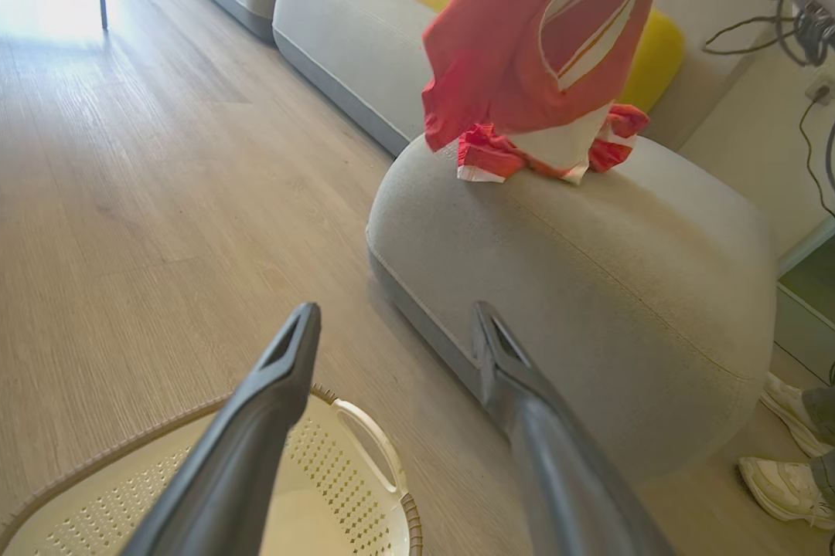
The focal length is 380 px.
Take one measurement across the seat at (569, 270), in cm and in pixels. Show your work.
Actual span ≈ 53.3 cm
Edges: (389, 169), (763, 379)
Apparent span = √((763 − 389)² + (379 − 169)²) = 429 px
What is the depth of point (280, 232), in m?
0.781
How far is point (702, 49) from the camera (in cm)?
128.8
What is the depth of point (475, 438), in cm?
59.8
